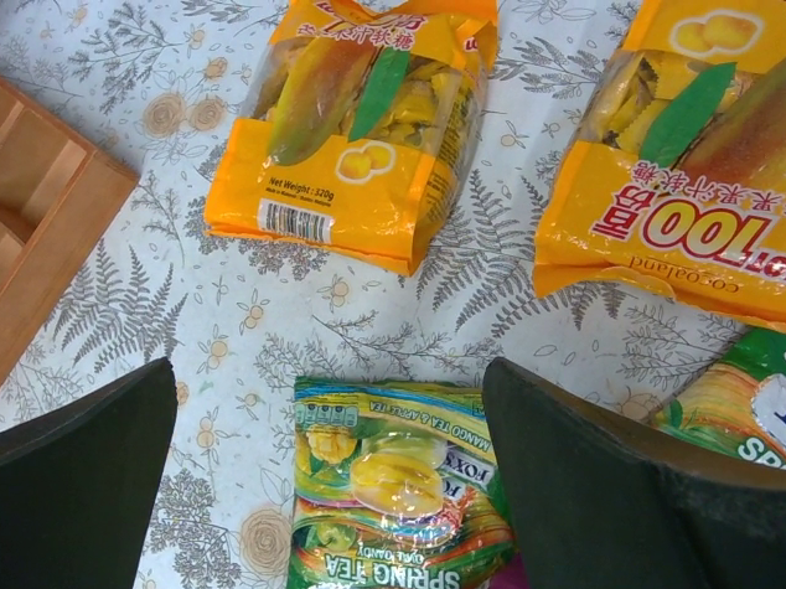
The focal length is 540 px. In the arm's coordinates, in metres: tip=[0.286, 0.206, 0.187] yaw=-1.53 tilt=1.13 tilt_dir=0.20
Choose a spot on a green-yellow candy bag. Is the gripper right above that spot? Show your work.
Green-yellow candy bag: at (397, 485)
Where the gripper would land: (427, 399)
Gap right in the picture ≈ -0.017 m
Gap up in the picture ≈ -0.045 m
Picture right, in the arm's axes = (cos(yaw), sin(yaw)) = (cos(-1.53), sin(-1.53)) = (0.041, -0.999)
Picture up, in the arm's axes = (-sin(yaw), cos(yaw)) = (0.999, 0.041)
Move = gap right × picture right + gap up × picture up = -0.017 × (0.041, -0.999) + (-0.045) × (0.999, 0.041) = (-0.046, 0.015) m
Target = tip + move = (0.286, 0.206) + (-0.046, 0.015) = (0.240, 0.221) m
Distance to move = √((-0.046)² + 0.015²) = 0.048 m
Lined up (within 0.02 m)? 0.048 ≥ 0.02, so no
